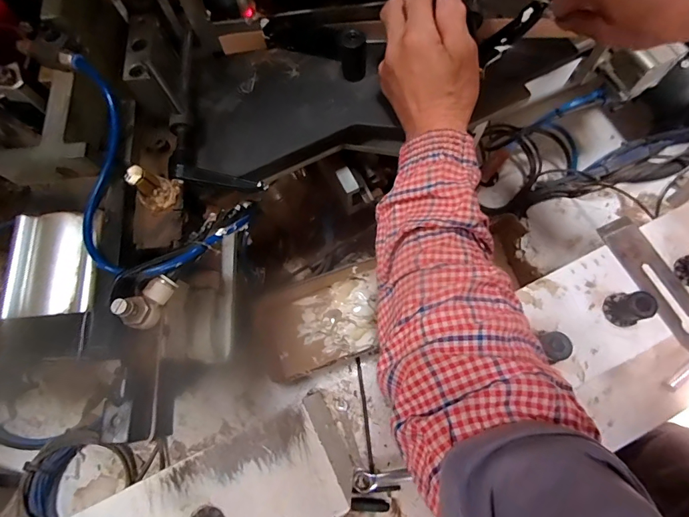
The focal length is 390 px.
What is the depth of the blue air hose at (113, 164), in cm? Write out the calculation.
Edge pixels: (68, 55), (248, 225)
Physical span ≈ 19.5 cm
Span in pixels = √((248 - 68)² + (225 - 55)²) = 248 px
Distance from the camera = focal length · physical span / span in pixels = 390 · 19.5 / 248 = 30.7 cm
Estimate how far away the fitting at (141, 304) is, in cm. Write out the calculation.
Edge pixels: (118, 317), (177, 285)
Physical span ≈ 4.9 cm
Span in pixels = √((177 - 118)² + (317 - 285)²) = 67 px
Distance from the camera = focal length · physical span / span in pixels = 390 · 4.9 / 67 = 28.5 cm
